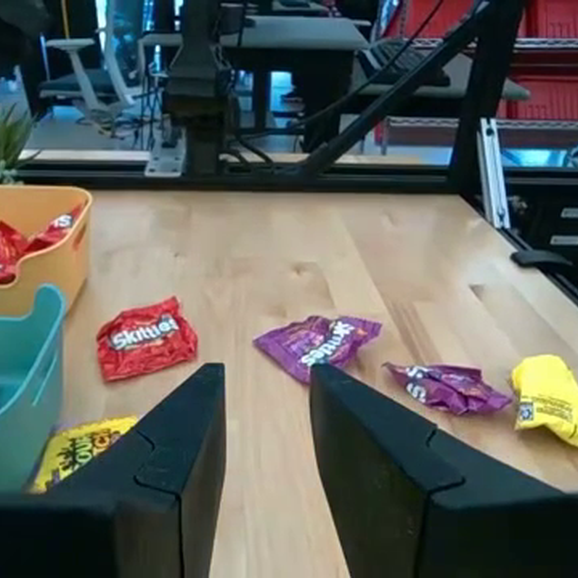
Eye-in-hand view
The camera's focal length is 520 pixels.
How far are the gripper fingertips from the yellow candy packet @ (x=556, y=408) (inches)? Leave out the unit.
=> 12.2
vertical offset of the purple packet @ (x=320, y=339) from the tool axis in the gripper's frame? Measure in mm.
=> down by 121
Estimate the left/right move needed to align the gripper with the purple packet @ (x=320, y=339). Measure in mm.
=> right by 60
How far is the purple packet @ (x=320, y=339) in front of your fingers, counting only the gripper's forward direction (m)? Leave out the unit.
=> 0.284
